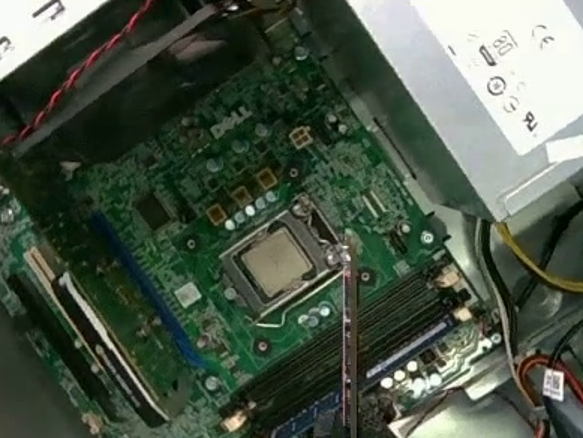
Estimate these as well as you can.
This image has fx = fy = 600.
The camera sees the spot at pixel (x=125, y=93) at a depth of 0.24 metres.
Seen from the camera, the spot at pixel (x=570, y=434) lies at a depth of 0.28 metres.
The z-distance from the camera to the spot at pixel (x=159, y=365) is 0.31 metres.
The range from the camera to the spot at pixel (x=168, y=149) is 0.36 metres.
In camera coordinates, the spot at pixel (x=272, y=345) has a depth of 0.36 metres.
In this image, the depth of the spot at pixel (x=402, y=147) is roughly 0.35 metres.
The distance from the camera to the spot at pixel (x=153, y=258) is 0.36 metres.
